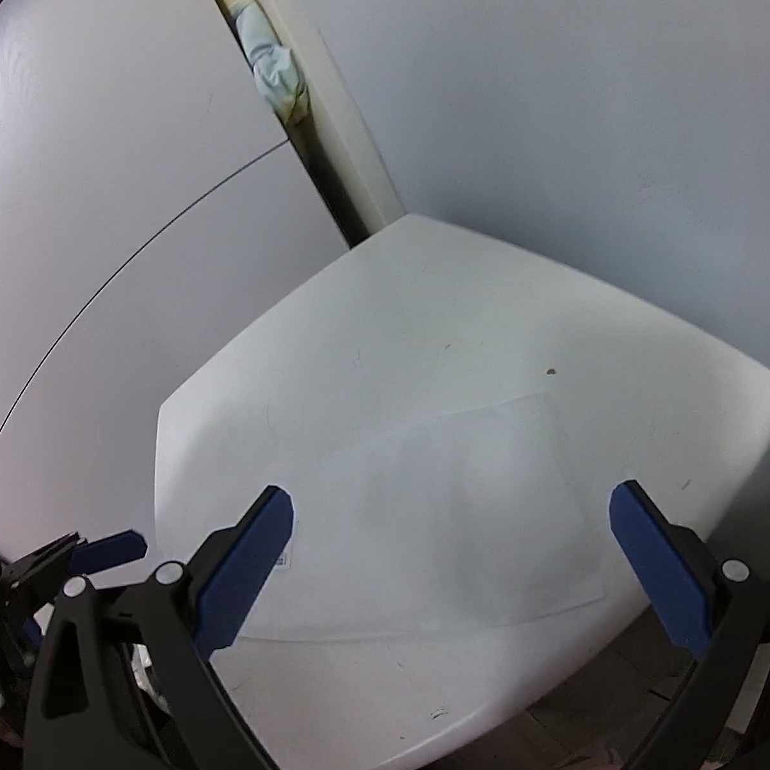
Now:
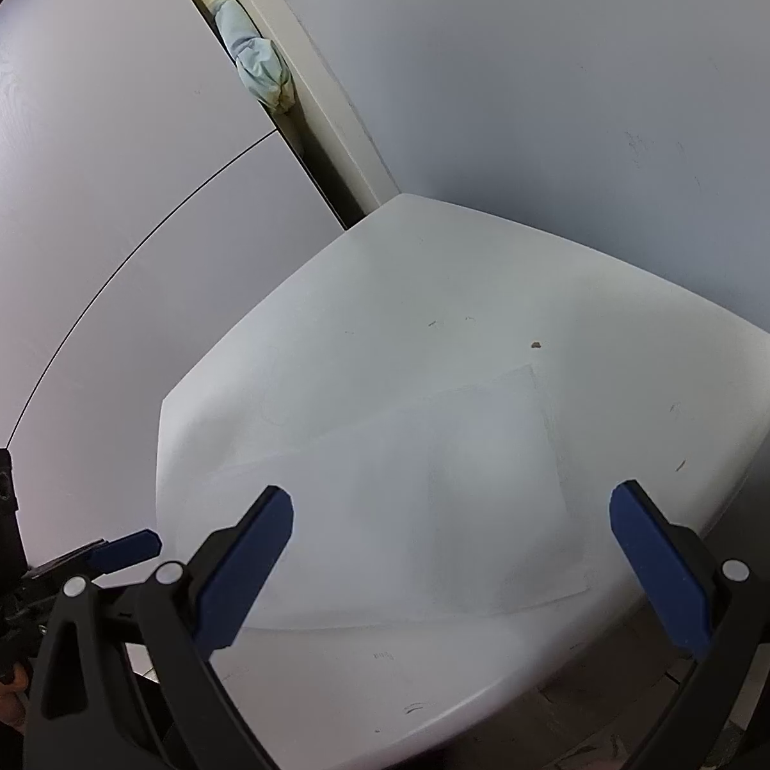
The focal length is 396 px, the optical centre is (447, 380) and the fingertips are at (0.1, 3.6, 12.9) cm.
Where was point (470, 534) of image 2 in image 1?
[487, 549]
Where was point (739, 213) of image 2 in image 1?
[740, 253]
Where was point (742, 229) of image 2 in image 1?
[742, 268]
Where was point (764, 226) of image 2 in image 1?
[763, 266]
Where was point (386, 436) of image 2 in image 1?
[399, 457]
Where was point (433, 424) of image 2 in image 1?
[447, 445]
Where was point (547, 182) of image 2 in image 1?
[554, 211]
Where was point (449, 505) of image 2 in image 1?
[465, 523]
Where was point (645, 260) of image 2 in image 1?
[647, 291]
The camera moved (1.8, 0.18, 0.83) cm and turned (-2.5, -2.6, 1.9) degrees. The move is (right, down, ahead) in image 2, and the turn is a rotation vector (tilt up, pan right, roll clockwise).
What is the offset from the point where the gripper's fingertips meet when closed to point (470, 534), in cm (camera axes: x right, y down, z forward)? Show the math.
Match in image 1: (487, 549)
Lens distortion: small
Without the rotation = (487, 549) rotated by (2.5, 2.6, -1.9) degrees = (510, 528)
Shift in x = 510 - 470 = 40 px
Pixels from centre = 510 - 447 = 63 px
Depth = (focal length * move right - pixels from centre * move ahead) / shift = (396 * 1.8 - 63 * 0.83) / 40 = (712.8 - 52.29) / 40 = 660.51 / 40 = 16.5 cm
Right of the camera: about 1.0 cm
Down from the camera: about 6.8 cm
From the fingertips = (right, down, depth) - fingertips = (1.0, 6.8, 16.5) - (0.1, 3.6, 12.9) = (0.9, 3.2, 3.6) cm
Between the fingers? no
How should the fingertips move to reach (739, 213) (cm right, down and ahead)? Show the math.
Match in image 1: (740, 253)
Lens distortion: too large to triangulate
Depth: about 13.7 cm
Right of the camera: about 13.9 cm
Down from the camera: about -8.0 cm
From the fingertips = (right, down, depth) - fingertips = (13.9, -8.0, 13.7) - (0.1, 3.6, 12.9) = (13.8, -11.6, 0.8) cm
Between the fingers? no
